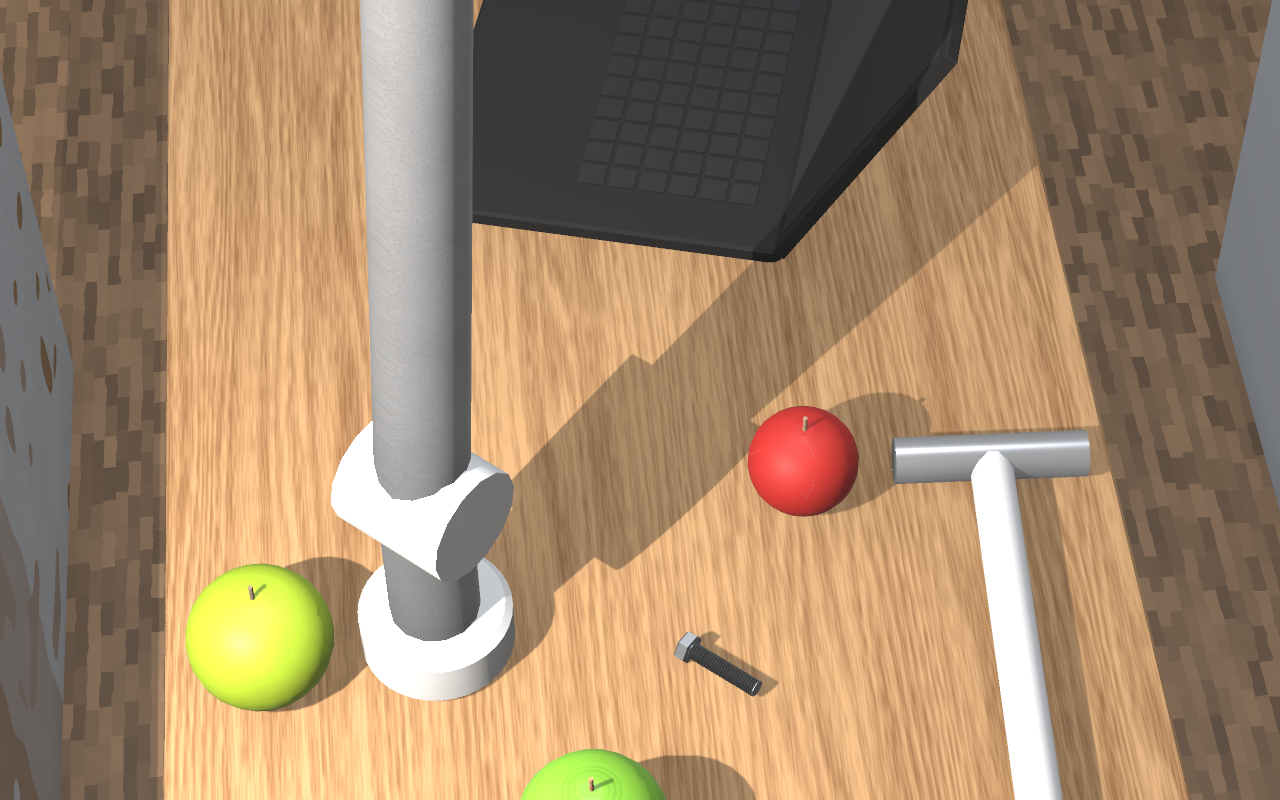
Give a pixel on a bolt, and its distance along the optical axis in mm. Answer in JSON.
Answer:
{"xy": [715, 664], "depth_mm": 1657}

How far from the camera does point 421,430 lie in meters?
1.51

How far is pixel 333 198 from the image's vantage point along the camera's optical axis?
6.204 ft

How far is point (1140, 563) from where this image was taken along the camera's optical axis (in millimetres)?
2543

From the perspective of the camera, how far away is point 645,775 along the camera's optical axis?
155.6cm

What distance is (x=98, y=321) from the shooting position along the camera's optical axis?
8.930ft

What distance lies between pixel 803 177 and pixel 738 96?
0.327ft

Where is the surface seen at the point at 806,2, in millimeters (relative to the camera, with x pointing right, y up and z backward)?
(108, 258, -1977)

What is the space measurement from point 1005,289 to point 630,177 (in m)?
0.24

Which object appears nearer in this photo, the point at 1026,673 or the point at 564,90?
the point at 1026,673

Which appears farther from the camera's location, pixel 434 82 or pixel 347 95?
pixel 347 95

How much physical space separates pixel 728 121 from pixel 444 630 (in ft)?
1.43

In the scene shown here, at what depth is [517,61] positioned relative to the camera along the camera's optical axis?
1.95 metres

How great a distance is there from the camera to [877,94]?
1.78 meters

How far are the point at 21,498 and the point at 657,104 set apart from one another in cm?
69.1

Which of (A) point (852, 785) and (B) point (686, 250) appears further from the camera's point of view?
(B) point (686, 250)

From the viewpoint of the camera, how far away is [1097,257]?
2755 mm

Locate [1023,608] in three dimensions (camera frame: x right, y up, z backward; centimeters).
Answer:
(20.9, -11.4, -166.2)
